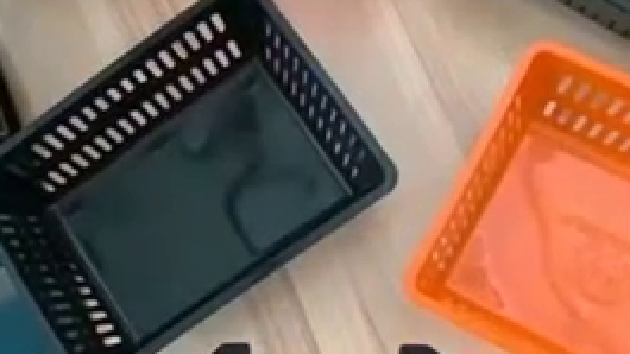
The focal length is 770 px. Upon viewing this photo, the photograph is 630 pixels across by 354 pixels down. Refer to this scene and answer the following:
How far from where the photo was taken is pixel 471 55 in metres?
0.38

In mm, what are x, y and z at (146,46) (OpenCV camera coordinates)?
(-73, -55, 332)

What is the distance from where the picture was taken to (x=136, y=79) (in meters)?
0.35

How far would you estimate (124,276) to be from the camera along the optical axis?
37.0 cm

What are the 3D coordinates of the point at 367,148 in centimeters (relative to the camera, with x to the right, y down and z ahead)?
(2.1, -1.1, 32.0)

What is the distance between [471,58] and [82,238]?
0.21 metres

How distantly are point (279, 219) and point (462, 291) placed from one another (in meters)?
0.09

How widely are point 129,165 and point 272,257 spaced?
9.8 centimetres

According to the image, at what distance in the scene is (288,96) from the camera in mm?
375

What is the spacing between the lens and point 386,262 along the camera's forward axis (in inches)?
14.22

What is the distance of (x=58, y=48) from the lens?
40.3 centimetres

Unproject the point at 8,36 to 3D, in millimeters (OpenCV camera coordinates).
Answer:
(-164, -75, 408)

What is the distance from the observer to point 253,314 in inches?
14.28

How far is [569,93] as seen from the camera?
33.2 cm

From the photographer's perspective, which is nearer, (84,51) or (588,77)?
(588,77)

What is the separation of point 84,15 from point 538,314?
0.27 metres

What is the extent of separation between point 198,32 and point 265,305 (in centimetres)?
12.9

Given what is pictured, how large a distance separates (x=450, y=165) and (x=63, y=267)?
0.19 m

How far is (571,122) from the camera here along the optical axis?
34.9 cm
